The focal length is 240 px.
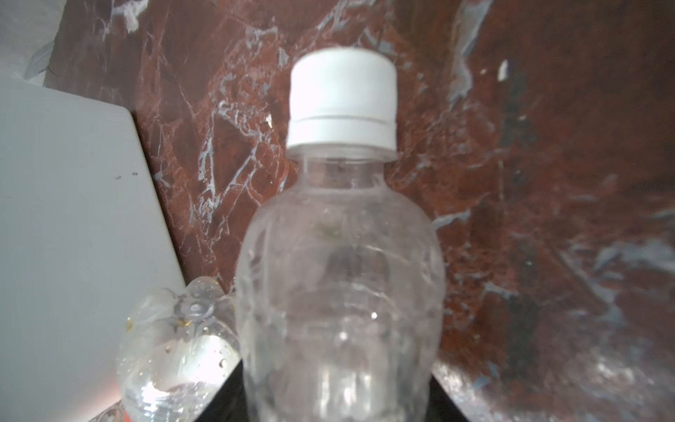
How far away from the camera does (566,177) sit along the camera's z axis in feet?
0.237

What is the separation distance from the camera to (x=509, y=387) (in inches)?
3.36

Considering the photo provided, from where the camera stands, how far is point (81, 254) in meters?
0.132

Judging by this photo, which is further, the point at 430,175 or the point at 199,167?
the point at 199,167

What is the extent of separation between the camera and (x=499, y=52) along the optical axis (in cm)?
7.7

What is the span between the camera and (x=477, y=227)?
0.279ft

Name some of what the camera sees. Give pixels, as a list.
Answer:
- clear white-capped bottle (340, 292)

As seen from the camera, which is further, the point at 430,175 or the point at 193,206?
the point at 193,206

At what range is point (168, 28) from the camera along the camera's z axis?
0.534ft

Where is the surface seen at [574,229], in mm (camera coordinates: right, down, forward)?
(75, 5, 73)

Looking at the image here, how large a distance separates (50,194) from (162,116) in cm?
8.0

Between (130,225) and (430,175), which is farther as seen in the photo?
(130,225)

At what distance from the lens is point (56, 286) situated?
0.120 meters

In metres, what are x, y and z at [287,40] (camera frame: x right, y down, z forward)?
(-0.021, -0.079, 0.117)

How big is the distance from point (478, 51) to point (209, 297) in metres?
0.161

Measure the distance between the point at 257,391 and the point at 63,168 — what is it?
17.3cm

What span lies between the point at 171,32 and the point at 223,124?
7.9 centimetres

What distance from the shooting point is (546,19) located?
0.071 m
